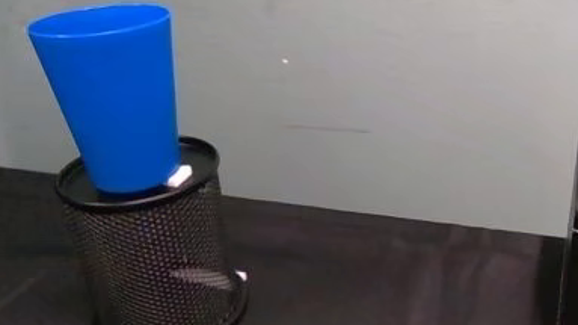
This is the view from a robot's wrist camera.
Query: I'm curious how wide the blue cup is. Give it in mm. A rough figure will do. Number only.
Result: 50
